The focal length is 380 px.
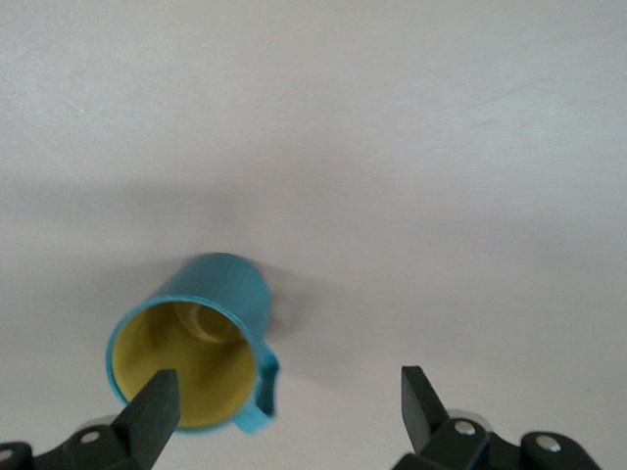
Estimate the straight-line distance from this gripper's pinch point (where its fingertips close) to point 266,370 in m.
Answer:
0.086

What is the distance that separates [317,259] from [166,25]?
191 millimetres

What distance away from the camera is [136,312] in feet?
0.672

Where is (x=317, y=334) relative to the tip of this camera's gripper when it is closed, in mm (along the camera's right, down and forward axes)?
(12, 18, 138)

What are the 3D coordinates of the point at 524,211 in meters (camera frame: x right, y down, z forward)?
(0.157, -0.019, 0.284)

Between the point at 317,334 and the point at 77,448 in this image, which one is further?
the point at 317,334

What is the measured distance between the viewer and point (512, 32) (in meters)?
0.258

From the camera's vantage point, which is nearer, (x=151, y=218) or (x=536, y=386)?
(x=151, y=218)

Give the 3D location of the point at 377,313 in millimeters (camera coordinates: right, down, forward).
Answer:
(49, 61, 299)

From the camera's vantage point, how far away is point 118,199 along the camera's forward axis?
273 mm

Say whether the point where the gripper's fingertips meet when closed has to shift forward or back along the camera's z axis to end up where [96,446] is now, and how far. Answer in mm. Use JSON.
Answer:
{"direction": "back", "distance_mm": 65}

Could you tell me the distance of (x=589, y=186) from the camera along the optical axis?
28.1 cm

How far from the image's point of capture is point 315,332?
30.2 centimetres

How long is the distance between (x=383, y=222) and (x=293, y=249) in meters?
0.070

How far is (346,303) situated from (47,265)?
0.229 meters

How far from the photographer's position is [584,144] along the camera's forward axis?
275 mm

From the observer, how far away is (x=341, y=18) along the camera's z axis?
25.0cm

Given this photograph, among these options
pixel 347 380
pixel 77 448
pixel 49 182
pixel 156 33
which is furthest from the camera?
pixel 347 380

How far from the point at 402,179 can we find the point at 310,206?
0.230 ft

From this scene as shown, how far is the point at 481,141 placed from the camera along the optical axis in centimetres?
27.3

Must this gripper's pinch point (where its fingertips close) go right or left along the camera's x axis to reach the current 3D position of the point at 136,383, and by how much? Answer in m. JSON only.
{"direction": "left", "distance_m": 0.092}

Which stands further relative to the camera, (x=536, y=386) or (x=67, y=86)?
(x=536, y=386)

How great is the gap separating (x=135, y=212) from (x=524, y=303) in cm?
30.6

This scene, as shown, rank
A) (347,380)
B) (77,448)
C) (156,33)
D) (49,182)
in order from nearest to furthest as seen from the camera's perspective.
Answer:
1. (77,448)
2. (156,33)
3. (49,182)
4. (347,380)

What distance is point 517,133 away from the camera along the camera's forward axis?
27.2 centimetres

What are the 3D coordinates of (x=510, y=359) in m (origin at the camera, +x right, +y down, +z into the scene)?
(0.160, 0.102, 0.309)

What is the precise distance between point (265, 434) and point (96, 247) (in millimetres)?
203
